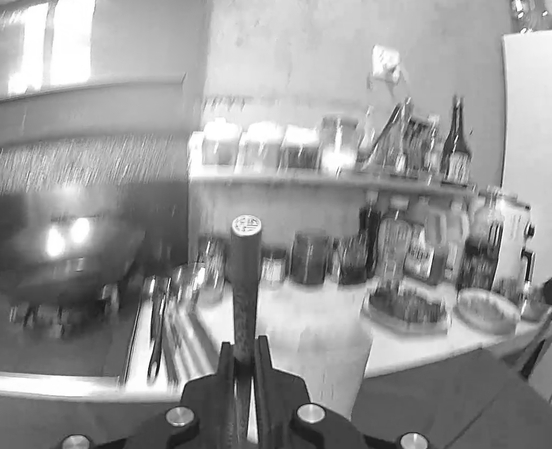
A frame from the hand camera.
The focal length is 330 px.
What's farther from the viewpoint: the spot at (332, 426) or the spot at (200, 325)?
spot at (200, 325)

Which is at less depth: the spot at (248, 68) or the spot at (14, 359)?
spot at (14, 359)

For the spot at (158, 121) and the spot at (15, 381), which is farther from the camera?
spot at (158, 121)

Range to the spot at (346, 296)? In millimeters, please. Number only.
800

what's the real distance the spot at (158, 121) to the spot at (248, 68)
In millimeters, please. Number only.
255

